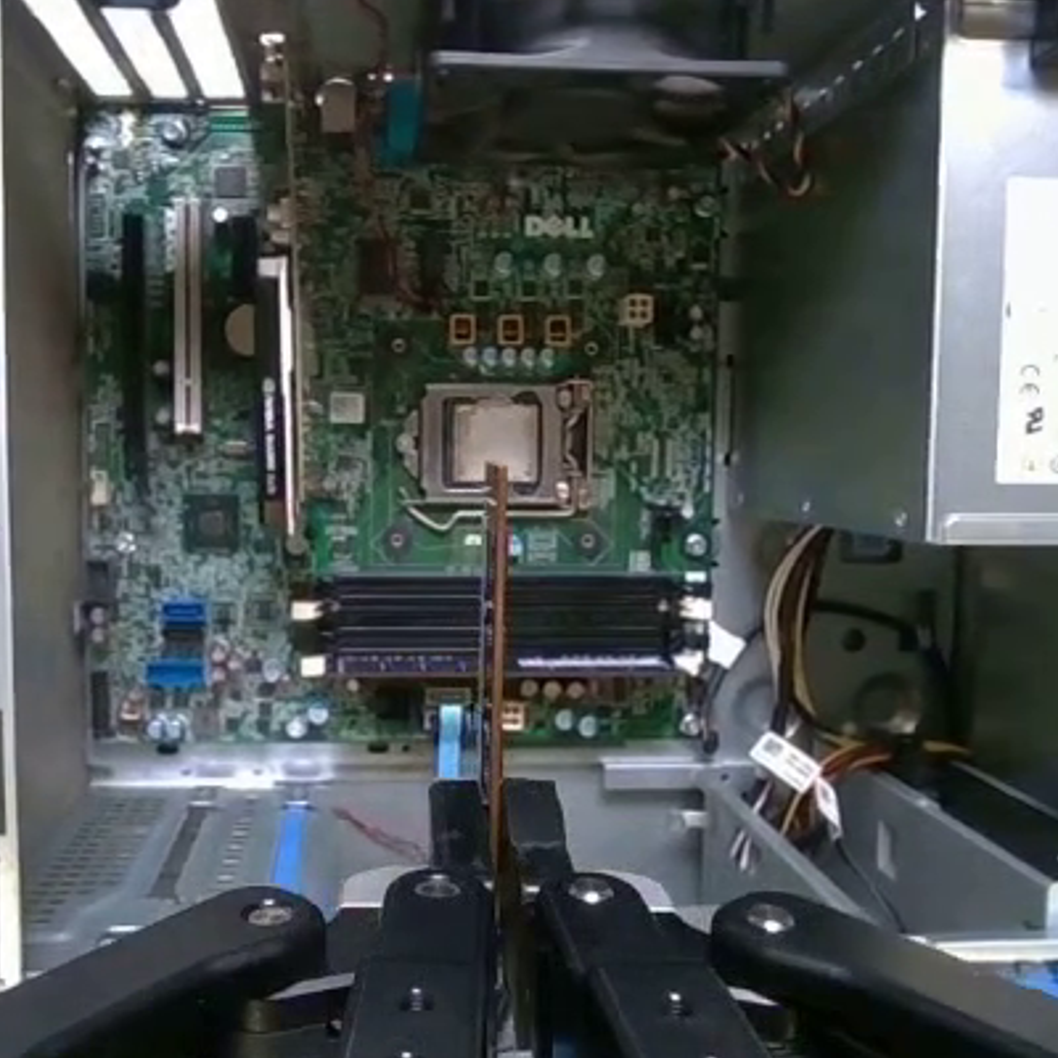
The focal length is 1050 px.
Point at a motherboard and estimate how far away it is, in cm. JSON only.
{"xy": [440, 324], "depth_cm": 40.3}
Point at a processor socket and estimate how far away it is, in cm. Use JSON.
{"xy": [469, 424], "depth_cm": 40.1}
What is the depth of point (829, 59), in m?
0.311
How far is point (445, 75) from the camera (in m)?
0.263
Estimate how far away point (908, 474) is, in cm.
28.1
